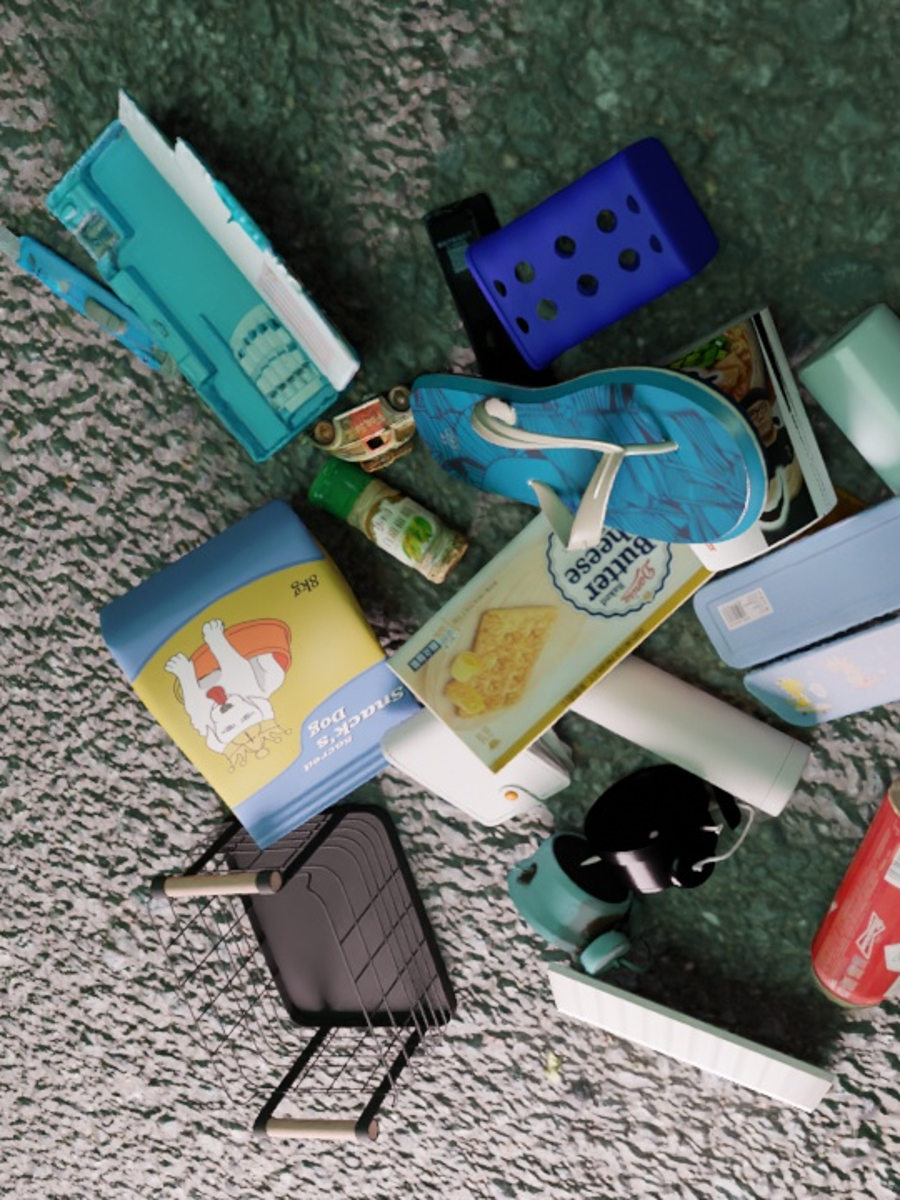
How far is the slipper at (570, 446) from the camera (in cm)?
87.3
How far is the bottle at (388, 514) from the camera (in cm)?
105.0
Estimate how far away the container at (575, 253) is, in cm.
89.8
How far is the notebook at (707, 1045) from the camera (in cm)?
112.2
